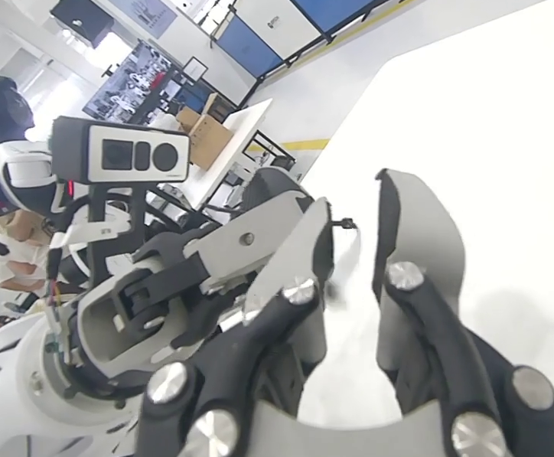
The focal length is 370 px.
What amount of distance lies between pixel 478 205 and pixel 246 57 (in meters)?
5.256

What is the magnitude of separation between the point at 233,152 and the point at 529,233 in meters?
1.397

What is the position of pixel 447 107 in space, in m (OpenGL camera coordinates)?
(0.220, 0.156, -0.393)

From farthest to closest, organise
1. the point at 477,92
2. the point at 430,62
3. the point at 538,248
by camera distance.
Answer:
the point at 430,62, the point at 477,92, the point at 538,248

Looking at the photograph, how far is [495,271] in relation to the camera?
0.787ft

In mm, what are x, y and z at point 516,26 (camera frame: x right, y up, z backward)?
(297, 253, -353)

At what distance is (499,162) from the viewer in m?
0.285

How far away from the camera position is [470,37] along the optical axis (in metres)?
0.424

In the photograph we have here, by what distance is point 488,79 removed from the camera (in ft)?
1.155

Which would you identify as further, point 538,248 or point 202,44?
point 202,44

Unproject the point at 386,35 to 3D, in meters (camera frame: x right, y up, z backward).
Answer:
(0.852, 1.482, -2.404)

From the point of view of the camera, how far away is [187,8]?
5.099 metres

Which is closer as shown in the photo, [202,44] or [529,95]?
[529,95]

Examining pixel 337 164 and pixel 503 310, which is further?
pixel 337 164

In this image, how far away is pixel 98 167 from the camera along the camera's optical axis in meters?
0.252

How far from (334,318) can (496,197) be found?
0.205m

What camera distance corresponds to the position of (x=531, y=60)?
12.14 inches

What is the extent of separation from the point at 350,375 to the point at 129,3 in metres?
5.742

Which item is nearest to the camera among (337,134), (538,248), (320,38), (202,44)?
(538,248)

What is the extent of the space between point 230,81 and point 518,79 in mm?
5315

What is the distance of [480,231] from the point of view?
268 millimetres

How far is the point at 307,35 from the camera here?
3719 mm

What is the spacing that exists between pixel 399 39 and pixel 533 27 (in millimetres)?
2258
